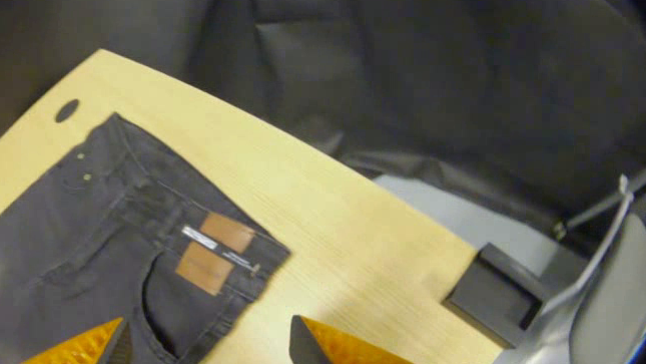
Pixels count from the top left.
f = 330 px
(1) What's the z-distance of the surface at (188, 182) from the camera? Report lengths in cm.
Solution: Approximately 25.2 cm.
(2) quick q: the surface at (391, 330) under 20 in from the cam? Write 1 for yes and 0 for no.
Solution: 1
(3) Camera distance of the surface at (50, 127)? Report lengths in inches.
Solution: Roughly 13.4 in.
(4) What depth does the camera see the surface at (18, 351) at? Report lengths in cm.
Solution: That's 15.3 cm.
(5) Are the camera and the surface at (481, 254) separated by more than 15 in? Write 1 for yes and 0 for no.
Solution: 0
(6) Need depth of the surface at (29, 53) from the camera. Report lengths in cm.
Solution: It's 34.0 cm away.
